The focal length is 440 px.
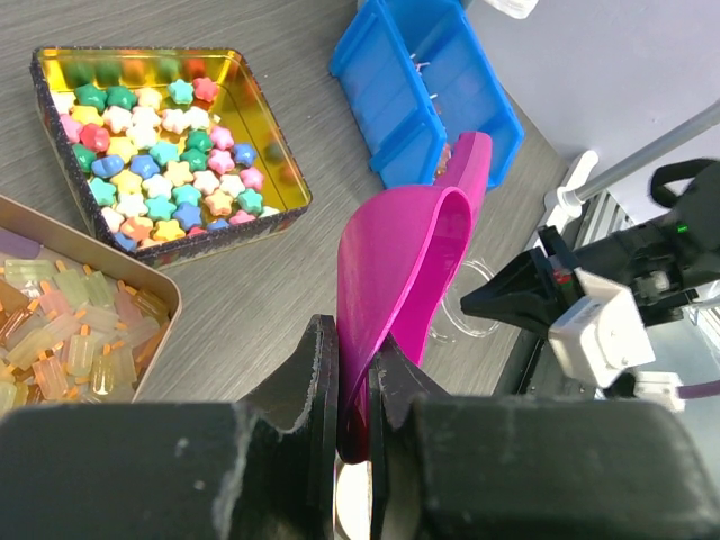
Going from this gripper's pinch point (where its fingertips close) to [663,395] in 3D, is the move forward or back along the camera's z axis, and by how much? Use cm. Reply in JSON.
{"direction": "forward", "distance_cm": 10.2}

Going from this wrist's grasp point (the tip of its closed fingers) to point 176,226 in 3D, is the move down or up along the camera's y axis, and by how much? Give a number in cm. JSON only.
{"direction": "up", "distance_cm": 5.5}

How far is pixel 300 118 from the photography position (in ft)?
1.621

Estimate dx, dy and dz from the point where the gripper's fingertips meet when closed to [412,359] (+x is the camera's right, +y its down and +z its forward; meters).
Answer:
(0.023, 0.015, 0.020)

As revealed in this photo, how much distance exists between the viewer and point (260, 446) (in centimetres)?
3.7

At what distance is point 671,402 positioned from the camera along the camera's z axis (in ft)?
0.820

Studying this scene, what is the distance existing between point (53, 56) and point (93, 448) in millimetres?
398

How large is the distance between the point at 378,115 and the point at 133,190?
277 millimetres

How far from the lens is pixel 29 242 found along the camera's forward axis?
12.10 inches

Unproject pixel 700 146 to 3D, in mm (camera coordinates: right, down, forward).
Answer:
(562, -208, 723)

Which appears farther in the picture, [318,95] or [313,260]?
[318,95]

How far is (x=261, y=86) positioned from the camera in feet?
1.577

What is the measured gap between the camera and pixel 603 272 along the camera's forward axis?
1.024 feet

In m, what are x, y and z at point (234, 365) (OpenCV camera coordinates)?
(-0.104, 0.076, 0.362)

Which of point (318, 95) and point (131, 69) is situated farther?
point (318, 95)

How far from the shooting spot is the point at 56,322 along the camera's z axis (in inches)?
11.80

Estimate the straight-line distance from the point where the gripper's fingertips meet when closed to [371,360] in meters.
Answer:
0.048

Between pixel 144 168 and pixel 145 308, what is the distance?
0.390 feet

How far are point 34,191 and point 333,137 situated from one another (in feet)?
0.973

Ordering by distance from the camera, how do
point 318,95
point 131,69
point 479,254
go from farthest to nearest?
point 479,254 > point 318,95 > point 131,69

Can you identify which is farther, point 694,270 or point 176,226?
point 176,226

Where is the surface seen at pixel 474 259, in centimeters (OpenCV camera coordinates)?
(14.6, -1.7, 56.8)

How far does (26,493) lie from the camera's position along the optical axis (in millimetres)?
29

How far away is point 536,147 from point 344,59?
1.342 ft

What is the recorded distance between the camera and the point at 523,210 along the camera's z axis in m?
0.671

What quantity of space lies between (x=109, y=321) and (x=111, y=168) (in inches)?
4.75

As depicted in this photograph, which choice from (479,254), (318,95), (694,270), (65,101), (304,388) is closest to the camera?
(304,388)
